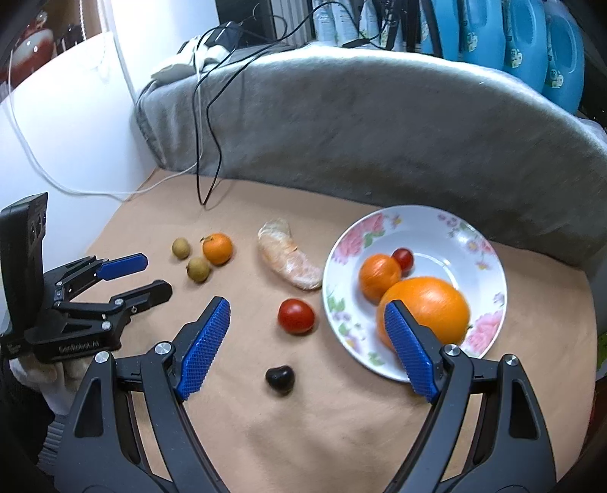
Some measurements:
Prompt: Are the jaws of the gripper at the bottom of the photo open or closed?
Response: The jaws are open.

Prompt: Which one is more in the foreground, the dark fruit near x=279, y=379 or the cherry tomato near x=404, y=258?
Response: The dark fruit

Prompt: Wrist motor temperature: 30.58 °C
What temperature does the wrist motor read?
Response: 30.58 °C

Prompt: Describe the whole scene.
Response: A tan surface holds a floral white plate with orange and red fruit on it, and more small round items, a pale peeled piece and a dark fruit lie beside the plate. Black grippers with blue pads reach in from the bottom and the left. Behind the surface are a raised grey cloth-covered edge, some cables and a row of blue bottles.

Prompt: Which one's further back, the mandarin near x=217, y=248 or the floral white plate near x=478, y=235?
Response: The mandarin

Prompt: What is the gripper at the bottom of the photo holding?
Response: It is not holding anything.

Prompt: Estimate depth: the red tomato near x=296, y=315.
Response: 7.4 in

Prompt: narrower than 2 in, the red tomato near x=296, y=315? Yes or no?
Response: Yes

